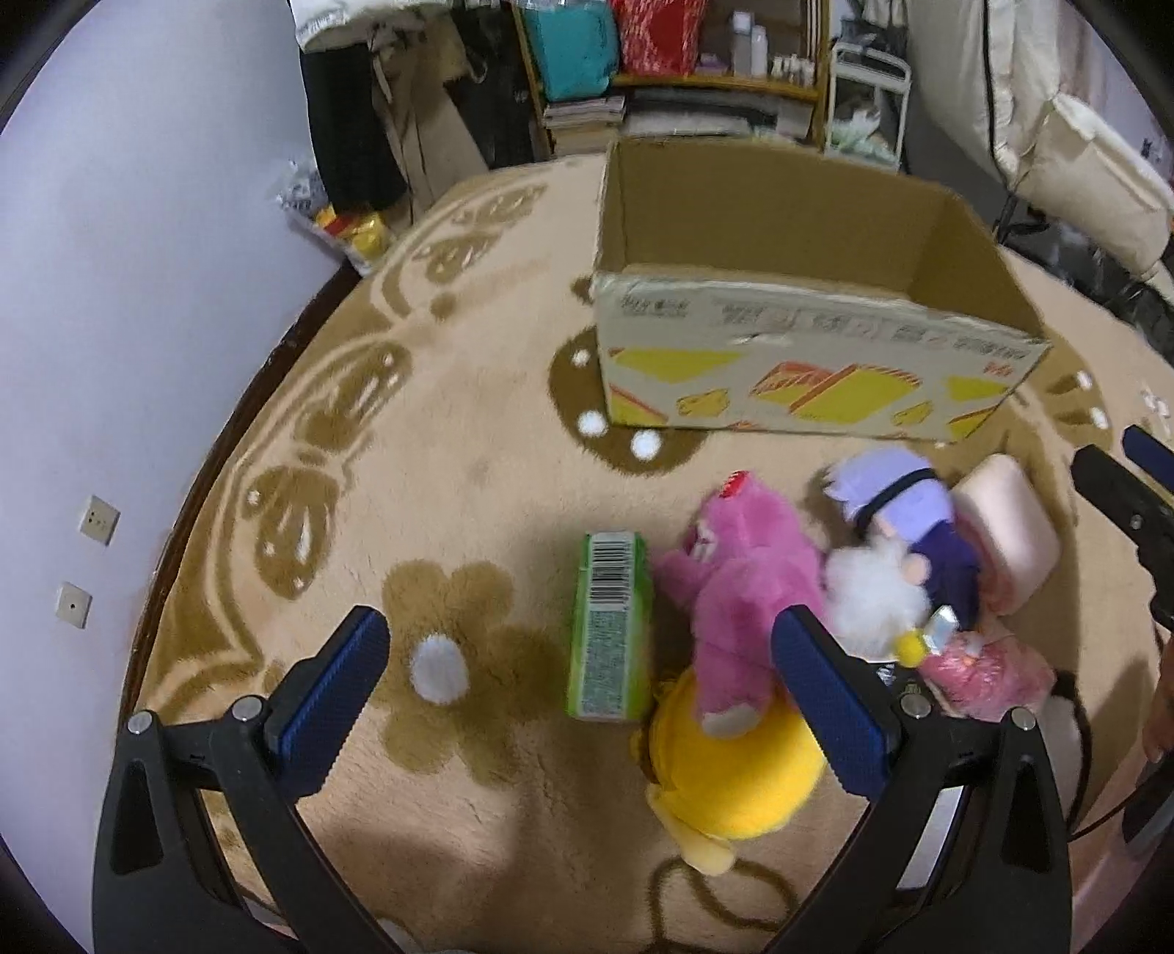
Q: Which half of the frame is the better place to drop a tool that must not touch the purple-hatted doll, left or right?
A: Left
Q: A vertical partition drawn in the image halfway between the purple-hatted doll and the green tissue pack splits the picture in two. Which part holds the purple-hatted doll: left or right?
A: Right
